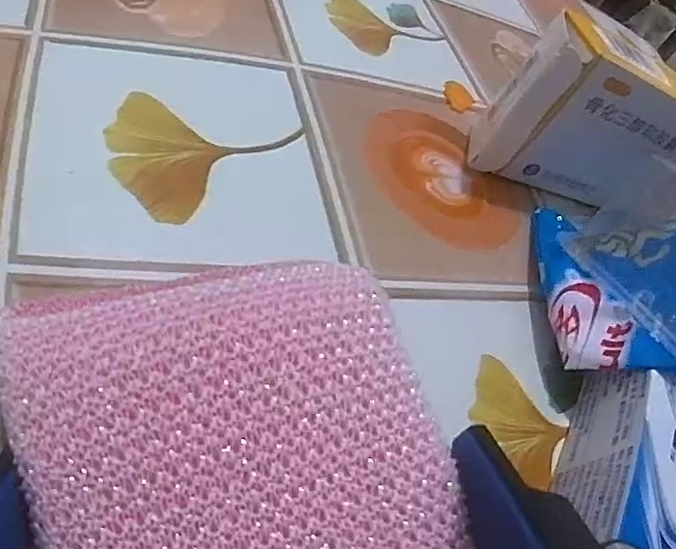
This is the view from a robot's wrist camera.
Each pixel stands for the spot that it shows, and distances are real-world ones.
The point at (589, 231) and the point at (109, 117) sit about 6.7 inches from each other.
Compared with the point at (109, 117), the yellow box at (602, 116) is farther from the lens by 1.5 inches.
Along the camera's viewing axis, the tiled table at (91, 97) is 6.6 inches out.
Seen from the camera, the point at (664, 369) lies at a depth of 6.4 inches.
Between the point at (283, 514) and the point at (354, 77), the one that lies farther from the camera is the point at (354, 77).
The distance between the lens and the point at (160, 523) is 3.4 inches.
